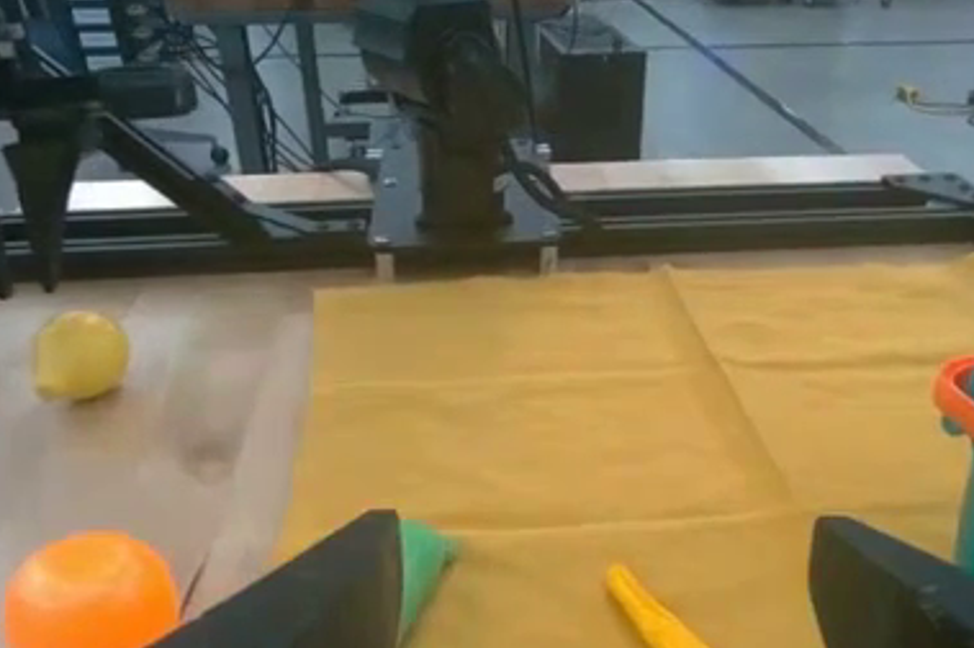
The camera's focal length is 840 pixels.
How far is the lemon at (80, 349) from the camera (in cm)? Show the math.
Physical size ≈ 4.3 cm
Opposite edges: (80, 312), (80, 399)
Size in pixels = 399 - 312 = 87 px
Distance from the camera = focal length × physical size / size in pixels = 840 × 4.3 / 87 = 41.5 cm
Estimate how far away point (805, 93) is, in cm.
374.6
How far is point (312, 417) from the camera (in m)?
0.412
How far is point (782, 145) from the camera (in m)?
3.073
